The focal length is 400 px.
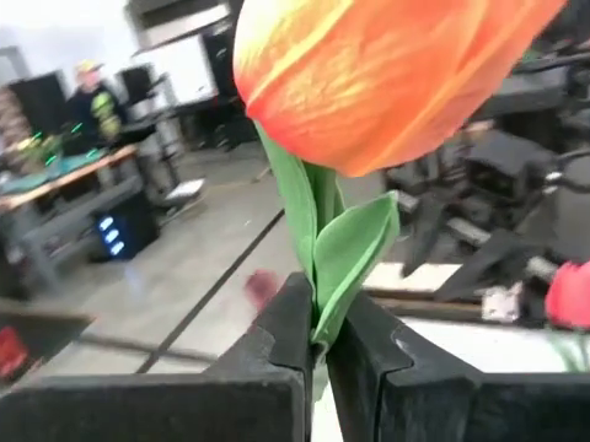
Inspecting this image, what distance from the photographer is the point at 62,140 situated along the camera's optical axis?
3227 mm

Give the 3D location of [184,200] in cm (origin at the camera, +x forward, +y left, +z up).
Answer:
(413.2, 115.6, 21.2)

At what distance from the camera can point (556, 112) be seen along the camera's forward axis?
0.352 metres

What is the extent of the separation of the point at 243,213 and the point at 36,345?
1950mm

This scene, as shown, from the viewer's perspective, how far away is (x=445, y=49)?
66 mm

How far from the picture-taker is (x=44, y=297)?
3.071 meters

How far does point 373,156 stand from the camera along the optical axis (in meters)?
0.078

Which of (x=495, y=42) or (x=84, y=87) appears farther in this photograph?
(x=84, y=87)

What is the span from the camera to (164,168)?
474.1 centimetres

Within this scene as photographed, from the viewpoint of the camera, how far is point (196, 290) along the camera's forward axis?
106.38 inches

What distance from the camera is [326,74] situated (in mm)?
70

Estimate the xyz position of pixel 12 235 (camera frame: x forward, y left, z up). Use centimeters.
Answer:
(292.2, 214.7, -10.7)

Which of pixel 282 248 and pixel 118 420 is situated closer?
pixel 118 420

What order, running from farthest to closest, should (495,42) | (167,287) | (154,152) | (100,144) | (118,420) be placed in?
(154,152) → (100,144) → (167,287) → (495,42) → (118,420)

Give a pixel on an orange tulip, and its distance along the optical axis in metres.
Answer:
(376,74), 0.068 metres

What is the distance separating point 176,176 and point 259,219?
146.9 centimetres

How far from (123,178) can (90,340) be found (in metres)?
1.675

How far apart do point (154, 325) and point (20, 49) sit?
9.515ft
